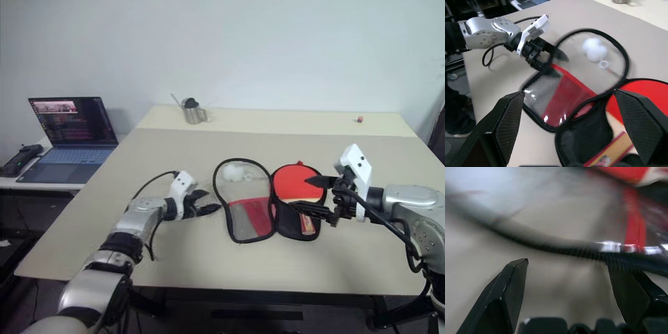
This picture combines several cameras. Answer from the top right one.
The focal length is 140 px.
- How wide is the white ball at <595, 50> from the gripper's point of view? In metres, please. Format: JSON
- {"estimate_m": 0.054}
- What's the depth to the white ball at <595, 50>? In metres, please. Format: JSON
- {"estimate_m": 0.355}
